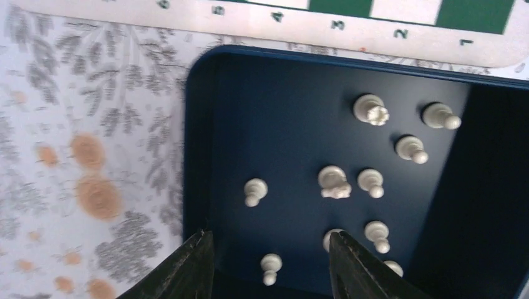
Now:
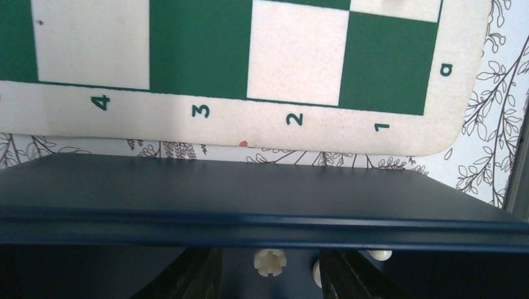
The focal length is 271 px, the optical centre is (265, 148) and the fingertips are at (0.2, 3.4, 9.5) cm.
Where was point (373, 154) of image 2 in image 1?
[455, 63]
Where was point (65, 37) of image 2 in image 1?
out of view
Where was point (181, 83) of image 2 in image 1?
[327, 5]
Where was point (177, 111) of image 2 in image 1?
[322, 24]
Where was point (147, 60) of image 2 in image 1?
out of view
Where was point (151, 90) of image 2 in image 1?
[308, 9]
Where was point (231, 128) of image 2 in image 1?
[355, 38]
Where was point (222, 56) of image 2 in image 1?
out of view
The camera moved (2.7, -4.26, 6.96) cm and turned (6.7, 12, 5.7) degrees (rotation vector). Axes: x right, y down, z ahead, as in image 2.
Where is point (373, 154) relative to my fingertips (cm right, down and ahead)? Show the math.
In image 1: (455, 63)
Lens distortion: small
Without the rotation = (455, 63) rotated by (-6.7, -12, -5.7) degrees = (370, 91)
Parallax in y = 91 - 154 = -63 px
Pixels from centre = 91 - 148 = -57 px
Depth = (focal length * move down - pixels from centre * move ahead) / parallax = (271 * (-4.26) - (-57) * 6.96) / (-63) = (-1154.46 - (-396.72)) / (-63) = -757.74 / (-63) = 12.0 cm
Right of the camera = (x - centre x) * depth / focal length = (373 - 265) * 12.0 / 271 = 4.8 cm
Down from the camera = (y - centre y) * depth / focal length = (154 - 148) * 12.0 / 271 = 0.3 cm
From the fingertips = (right, down, depth) - fingertips = (4.8, 0.3, 12.0) - (0.2, 3.4, 9.5) = (4.6, -3.1, 2.5) cm
If I closed now, would that point be between the fingertips? no
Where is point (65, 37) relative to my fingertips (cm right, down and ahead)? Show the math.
In image 1: out of view, so can't triangulate
Depth by eye ~ 9.6 cm
Right of the camera ~ -7.2 cm
Down from the camera ~ -4.0 cm
From the fingertips = (right, down, depth) - fingertips = (-7.2, -4.0, 9.6) - (0.2, 3.4, 9.5) = (-7.4, -7.4, 0.1) cm
If I closed now, would that point be between the fingertips? no
